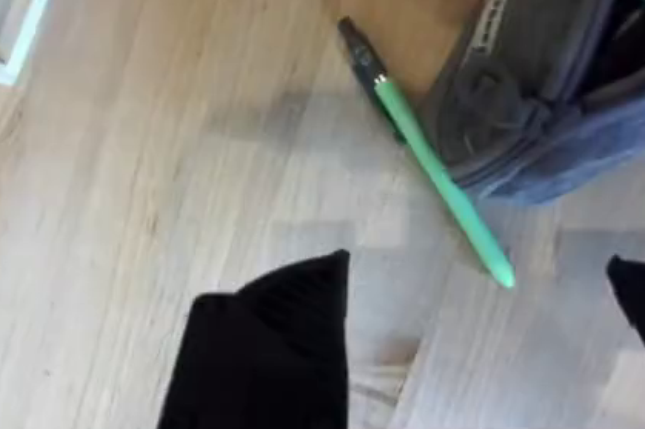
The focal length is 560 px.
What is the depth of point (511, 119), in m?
0.19
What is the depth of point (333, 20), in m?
0.27
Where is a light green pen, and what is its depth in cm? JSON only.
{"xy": [384, 93], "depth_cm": 26.4}
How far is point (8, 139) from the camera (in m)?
0.29
